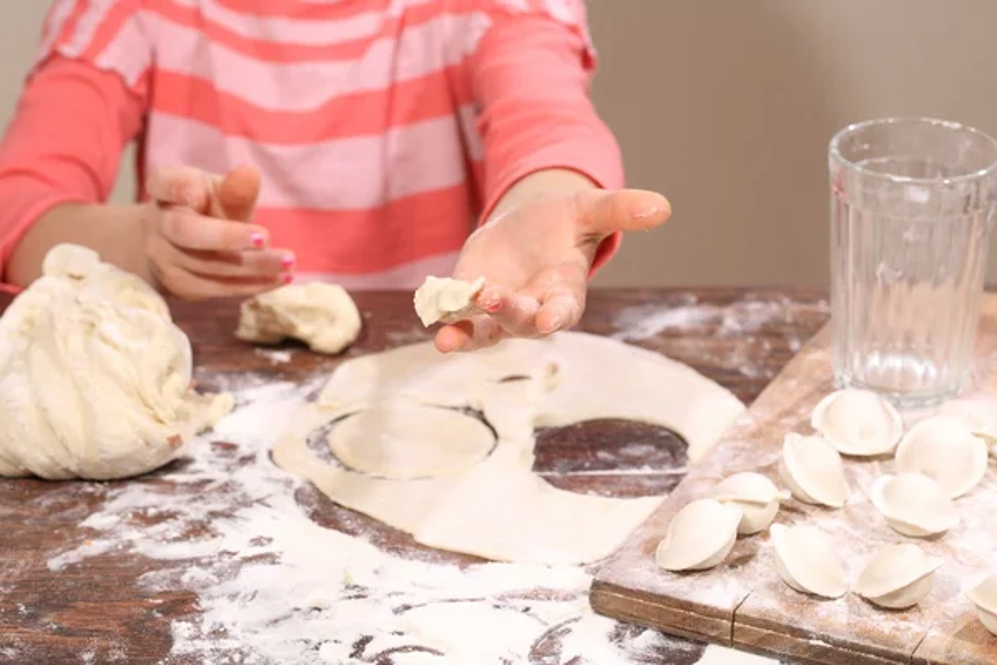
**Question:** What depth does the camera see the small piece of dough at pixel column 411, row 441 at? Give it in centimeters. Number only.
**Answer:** 90.1

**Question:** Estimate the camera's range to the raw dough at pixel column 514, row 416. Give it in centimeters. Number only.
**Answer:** 91.0

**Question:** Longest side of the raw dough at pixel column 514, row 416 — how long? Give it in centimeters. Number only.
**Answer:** 21.5

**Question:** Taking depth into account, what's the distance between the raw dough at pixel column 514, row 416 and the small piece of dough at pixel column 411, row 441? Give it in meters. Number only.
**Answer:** 0.049

